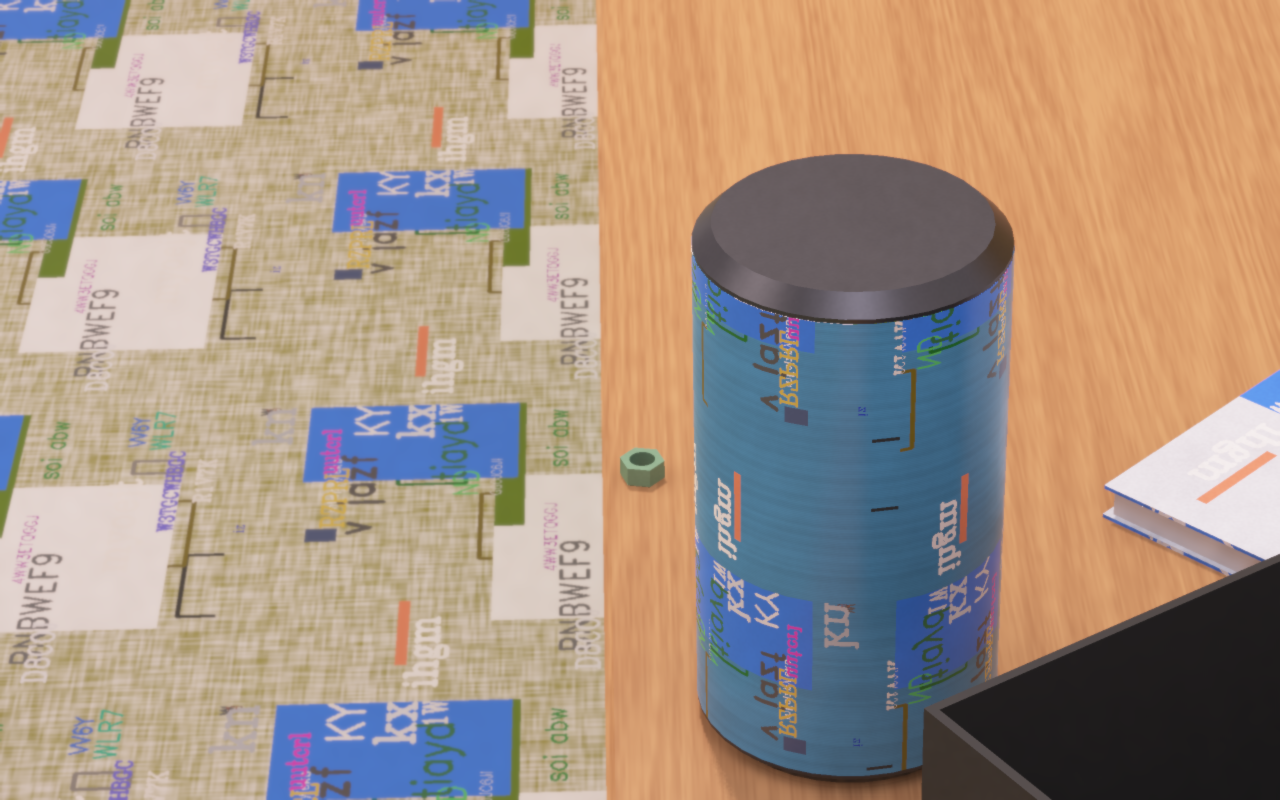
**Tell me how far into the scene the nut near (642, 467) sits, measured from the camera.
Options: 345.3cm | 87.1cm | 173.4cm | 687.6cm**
87.1cm

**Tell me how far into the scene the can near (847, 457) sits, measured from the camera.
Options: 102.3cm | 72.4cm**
72.4cm

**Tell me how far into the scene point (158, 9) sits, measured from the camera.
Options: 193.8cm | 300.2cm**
300.2cm

